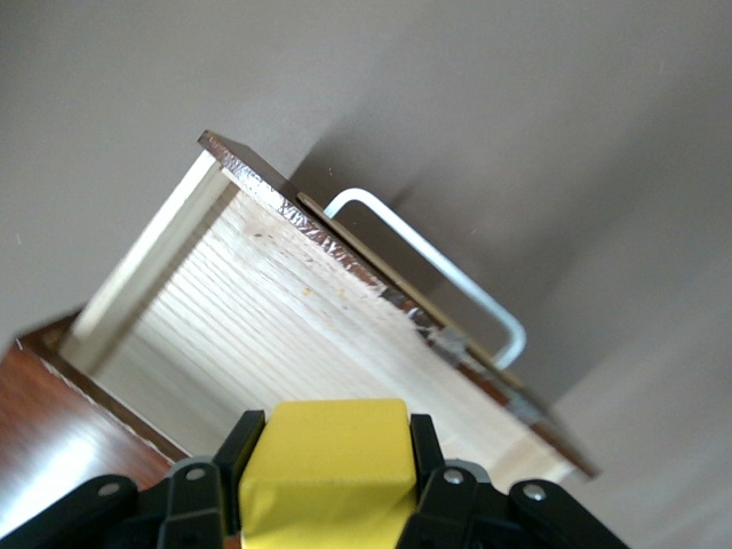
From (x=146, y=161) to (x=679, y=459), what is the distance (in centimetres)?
62.6

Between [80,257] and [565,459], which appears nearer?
[565,459]

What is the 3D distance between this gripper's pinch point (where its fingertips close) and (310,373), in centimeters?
19.5

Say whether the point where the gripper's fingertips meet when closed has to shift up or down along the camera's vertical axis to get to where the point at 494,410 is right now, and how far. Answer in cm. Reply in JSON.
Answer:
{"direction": "down", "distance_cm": 4.6}

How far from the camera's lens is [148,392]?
36.4 centimetres

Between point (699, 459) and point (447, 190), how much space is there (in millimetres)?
382

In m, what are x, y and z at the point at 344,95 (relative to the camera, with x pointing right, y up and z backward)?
(-0.022, 0.167, -0.408)

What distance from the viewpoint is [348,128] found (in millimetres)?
415

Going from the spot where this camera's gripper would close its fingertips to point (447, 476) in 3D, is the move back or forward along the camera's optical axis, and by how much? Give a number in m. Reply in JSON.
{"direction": "back", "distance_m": 0.050}

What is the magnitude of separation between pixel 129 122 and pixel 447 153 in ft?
1.03

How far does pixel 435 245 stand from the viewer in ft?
1.42

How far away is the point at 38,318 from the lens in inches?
19.61

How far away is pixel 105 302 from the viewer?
293 mm

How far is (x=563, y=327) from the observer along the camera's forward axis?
1.435 ft

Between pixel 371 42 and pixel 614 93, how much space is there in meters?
0.22

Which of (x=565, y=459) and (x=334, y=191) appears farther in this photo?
(x=334, y=191)

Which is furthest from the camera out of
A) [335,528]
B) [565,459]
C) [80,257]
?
[80,257]

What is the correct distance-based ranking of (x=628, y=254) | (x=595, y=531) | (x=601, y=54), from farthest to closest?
(x=628, y=254) > (x=601, y=54) > (x=595, y=531)

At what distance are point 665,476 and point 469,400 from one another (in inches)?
11.17

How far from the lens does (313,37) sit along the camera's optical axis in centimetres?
39.9

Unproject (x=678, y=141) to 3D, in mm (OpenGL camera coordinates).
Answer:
(274, 119, -387)

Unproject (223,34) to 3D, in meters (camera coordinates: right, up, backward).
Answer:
(-0.134, 0.224, -0.406)

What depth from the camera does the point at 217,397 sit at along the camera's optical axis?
36.5 centimetres

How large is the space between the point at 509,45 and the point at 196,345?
36.9 cm

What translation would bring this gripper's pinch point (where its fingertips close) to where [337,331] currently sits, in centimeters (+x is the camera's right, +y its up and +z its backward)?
(-1.3, 1.7, -18.1)

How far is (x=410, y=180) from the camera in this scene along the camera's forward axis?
1.377 ft
